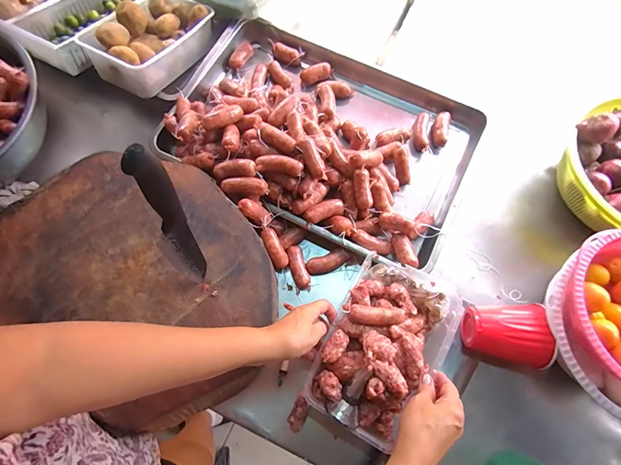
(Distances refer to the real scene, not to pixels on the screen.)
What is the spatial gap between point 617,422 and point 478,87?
5.875 feet

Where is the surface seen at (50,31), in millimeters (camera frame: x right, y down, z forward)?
(-532, -411, 693)

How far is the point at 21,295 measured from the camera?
0.515 meters

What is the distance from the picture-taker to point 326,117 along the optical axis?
683 millimetres

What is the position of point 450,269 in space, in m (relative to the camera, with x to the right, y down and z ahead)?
(0.248, 0.065, 0.600)

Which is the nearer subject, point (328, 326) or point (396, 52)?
point (328, 326)

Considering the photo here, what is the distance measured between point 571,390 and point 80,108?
1064 mm

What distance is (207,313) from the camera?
0.502m

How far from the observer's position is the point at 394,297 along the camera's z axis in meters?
0.531

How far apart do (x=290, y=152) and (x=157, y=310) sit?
33.1cm

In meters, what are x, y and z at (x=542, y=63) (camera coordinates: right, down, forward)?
(1.456, -1.064, 2.132)

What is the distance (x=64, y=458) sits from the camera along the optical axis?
354 mm

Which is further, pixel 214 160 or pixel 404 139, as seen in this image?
pixel 404 139

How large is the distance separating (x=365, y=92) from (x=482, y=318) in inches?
20.46

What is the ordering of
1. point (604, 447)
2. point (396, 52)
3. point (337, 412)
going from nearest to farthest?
point (337, 412) → point (604, 447) → point (396, 52)

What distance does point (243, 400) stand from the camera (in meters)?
0.555

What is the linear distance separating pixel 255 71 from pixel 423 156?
395 millimetres

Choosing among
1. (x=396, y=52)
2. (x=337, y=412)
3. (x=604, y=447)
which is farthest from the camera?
(x=396, y=52)

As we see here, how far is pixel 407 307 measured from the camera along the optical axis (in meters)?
0.527

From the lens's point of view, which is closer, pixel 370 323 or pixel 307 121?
pixel 370 323

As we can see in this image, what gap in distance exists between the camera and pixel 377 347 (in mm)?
464

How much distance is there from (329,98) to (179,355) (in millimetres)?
541

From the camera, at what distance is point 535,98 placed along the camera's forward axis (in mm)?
2066
